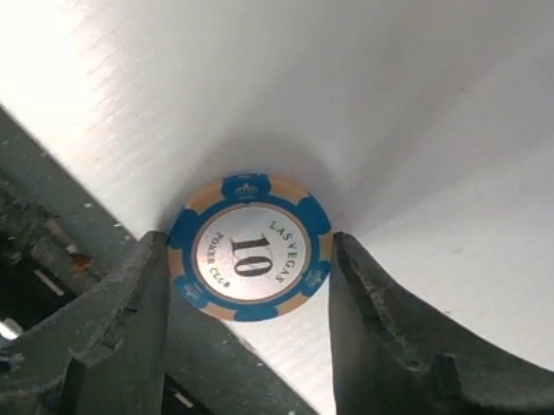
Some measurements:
Find the depth of the surface at column 335, row 20. approximately 13.0 centimeters
How far is the surface at column 175, row 300 away from the surface at column 322, row 32? approximately 8.3 centimeters
Measure how far the surface at column 512, row 3 and the surface at column 335, row 20 are from each other. approximately 3.8 centimeters
From this vantage point, how far off is the surface at column 436, row 172? approximately 14.9 centimeters
